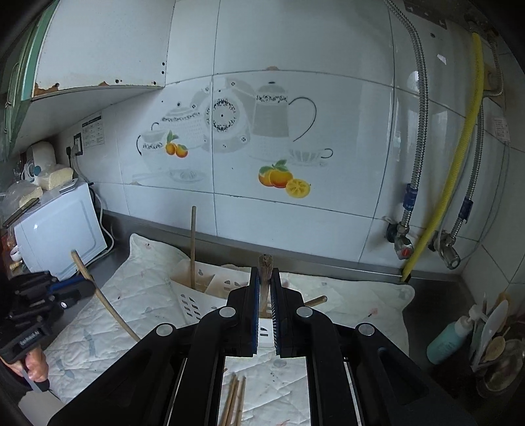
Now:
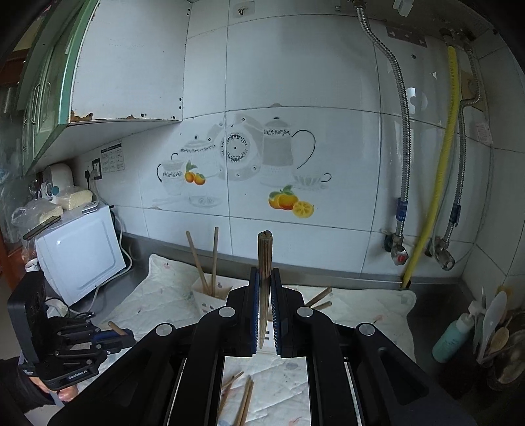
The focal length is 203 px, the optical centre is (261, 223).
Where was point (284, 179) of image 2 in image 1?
[278, 153]
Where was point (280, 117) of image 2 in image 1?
[276, 81]
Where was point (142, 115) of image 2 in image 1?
[116, 82]
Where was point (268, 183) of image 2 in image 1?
[258, 157]
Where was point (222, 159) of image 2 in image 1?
[207, 128]
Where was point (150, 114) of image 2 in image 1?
[126, 79]
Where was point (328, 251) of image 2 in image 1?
[324, 236]
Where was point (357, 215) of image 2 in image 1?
[359, 199]
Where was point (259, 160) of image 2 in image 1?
[249, 130]
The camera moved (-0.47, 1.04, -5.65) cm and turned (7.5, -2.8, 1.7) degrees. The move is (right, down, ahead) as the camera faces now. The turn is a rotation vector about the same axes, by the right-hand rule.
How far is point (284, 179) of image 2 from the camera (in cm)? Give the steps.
In image 1: (278, 153)
Lens distortion: small
Without the rotation = (278, 153) rotated by (-7.5, 2.8, -1.7) degrees = (286, 181)
Disparity in x = 286 - 284 = 2 px, too small to triangulate
Depth by eye ≈ 41.7 cm
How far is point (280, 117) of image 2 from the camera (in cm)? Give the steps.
In image 1: (276, 81)
Lens distortion: too large to triangulate
Depth by eye ≈ 37.1 cm
